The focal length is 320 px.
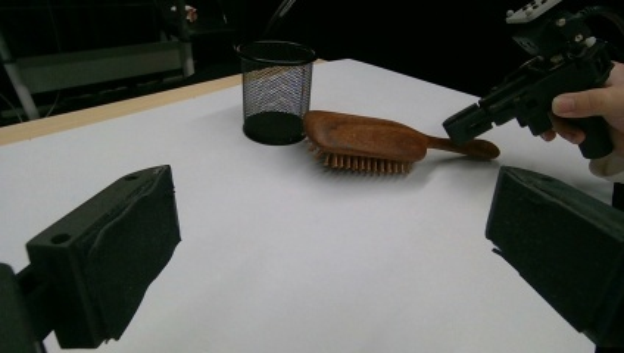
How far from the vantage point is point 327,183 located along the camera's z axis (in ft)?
1.07

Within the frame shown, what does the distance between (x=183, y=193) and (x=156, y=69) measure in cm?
168.3

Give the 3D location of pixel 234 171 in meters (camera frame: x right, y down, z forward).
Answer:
(-0.079, -0.005, 0.329)

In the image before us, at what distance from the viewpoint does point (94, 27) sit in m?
1.57

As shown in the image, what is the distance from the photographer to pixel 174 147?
0.36 meters

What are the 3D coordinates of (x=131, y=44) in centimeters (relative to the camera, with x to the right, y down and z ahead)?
(-98.2, -71.9, 172.9)

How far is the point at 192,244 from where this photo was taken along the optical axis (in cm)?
24.5

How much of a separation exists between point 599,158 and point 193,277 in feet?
1.29

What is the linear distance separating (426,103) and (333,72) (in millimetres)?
194

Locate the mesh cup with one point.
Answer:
[275, 91]

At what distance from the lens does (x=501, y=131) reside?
1.551 ft

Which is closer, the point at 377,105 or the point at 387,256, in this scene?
the point at 387,256

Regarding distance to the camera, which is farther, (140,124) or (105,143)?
(140,124)

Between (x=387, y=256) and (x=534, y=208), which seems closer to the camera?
(x=534, y=208)

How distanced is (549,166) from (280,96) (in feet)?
1.13

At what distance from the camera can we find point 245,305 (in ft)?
0.68

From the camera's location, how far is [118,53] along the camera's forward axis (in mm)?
1531

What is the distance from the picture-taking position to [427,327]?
0.21 m

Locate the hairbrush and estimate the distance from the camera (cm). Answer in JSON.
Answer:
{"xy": [364, 136], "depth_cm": 32.2}
